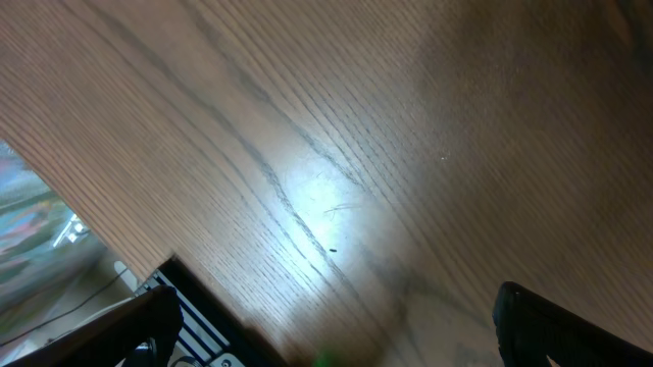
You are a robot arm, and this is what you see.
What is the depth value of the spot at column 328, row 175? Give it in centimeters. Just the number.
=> 27
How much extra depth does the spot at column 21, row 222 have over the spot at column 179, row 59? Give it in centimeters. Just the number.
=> 61
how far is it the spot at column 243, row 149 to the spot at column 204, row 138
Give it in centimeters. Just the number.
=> 4
